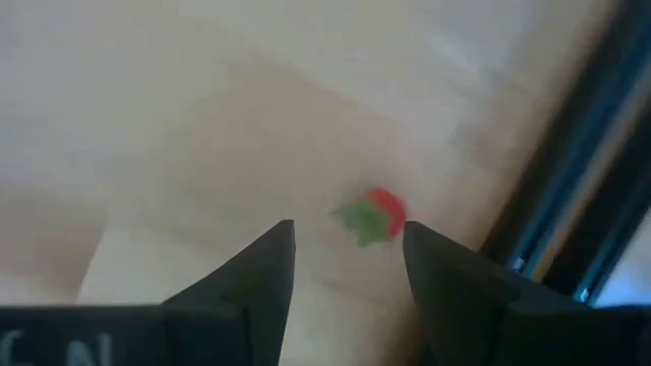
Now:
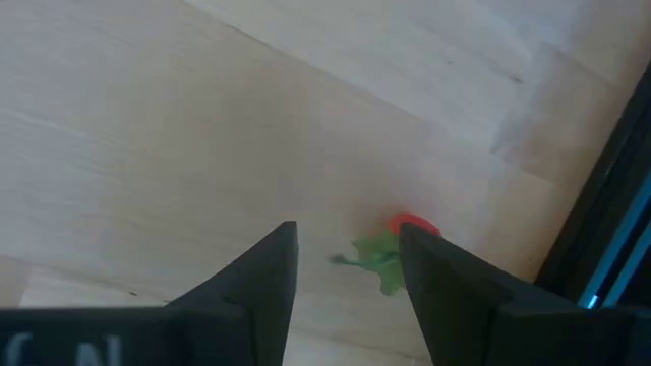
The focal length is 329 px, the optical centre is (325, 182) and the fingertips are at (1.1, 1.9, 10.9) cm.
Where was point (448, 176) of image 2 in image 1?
[414, 163]
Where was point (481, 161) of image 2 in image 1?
[440, 154]
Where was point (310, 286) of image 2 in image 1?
[308, 242]
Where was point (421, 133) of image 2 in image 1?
[394, 130]
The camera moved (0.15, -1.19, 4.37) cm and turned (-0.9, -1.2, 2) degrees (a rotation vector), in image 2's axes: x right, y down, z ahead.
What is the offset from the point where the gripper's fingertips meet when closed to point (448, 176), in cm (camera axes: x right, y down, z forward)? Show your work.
In image 1: (414, 163)
Lens distortion: small
Without the rotation = (414, 163) rotated by (0.9, 1.2, -2) degrees = (421, 154)
Disparity in x = 421 - 448 = -27 px
Pixels from centre = 421 - 325 = 96 px
Depth = (focal length * move right - pixels from centre * move ahead) / disparity = (329 * 0.15 - 96 * 4.37) / (-27) = (49.35 - 419.52) / (-27) = -370.17 / (-27) = 13.7 cm
Right of the camera = (x - centre x) * depth / focal length = (448 - 325) * 13.7 / 329 = 5.1 cm
Down from the camera = (y - centre y) * depth / focal length = (176 - 182) * 13.7 / 329 = -0.2 cm
Offset = (right, down, depth) - fingertips = (5.1, -0.2, 13.7) - (1.1, 1.9, 10.9) = (4.0, -2.1, 2.8) cm
Would closing now pinch that exact spot? no
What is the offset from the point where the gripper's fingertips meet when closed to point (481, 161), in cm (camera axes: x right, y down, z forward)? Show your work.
In image 1: (440, 154)
Lens distortion: small
Without the rotation = (440, 154) rotated by (0.9, 1.2, -2) degrees = (447, 144)
Disparity in x = 447 - 481 = -34 px
Pixels from centre = 447 - 325 = 122 px
Depth = (focal length * move right - pixels from centre * move ahead) / disparity = (329 * 0.15 - 122 * 4.37) / (-34) = (49.35 - 533.14) / (-34) = -483.79 / (-34) = 14.2 cm
Right of the camera = (x - centre x) * depth / focal length = (481 - 325) * 14.2 / 329 = 6.7 cm
Down from the camera = (y - centre y) * depth / focal length = (161 - 182) * 14.2 / 329 = -0.9 cm
Offset = (right, down, depth) - fingertips = (6.7, -0.9, 14.2) - (1.1, 1.9, 10.9) = (5.6, -2.8, 3.3) cm
Would closing now pinch that exact spot? no
